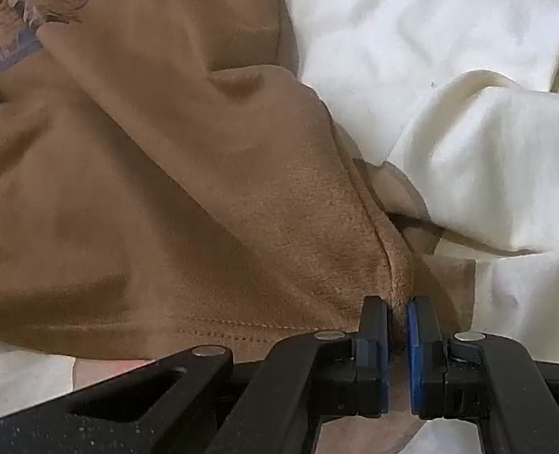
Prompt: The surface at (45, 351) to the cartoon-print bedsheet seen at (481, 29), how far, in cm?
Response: The surface at (45, 351) and the cartoon-print bedsheet seen at (481, 29) are 27.1 centimetres apart.

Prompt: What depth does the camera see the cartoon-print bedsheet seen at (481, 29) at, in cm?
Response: The distance from the camera to the cartoon-print bedsheet seen at (481, 29) is 23.2 centimetres.

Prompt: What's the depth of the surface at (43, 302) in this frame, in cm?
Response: The camera sees the surface at (43, 302) at a depth of 27.1 centimetres.

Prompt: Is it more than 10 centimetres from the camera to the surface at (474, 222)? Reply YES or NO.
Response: YES

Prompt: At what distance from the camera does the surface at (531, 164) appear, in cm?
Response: The distance between the lens and the surface at (531, 164) is 19.5 centimetres.

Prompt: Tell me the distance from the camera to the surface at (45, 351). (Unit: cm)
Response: The depth at the surface at (45, 351) is 28.1 centimetres.

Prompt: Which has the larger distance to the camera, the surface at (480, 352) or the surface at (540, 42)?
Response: Of the surface at (480, 352) and the surface at (540, 42), the more distant from the viewpoint is the surface at (540, 42).

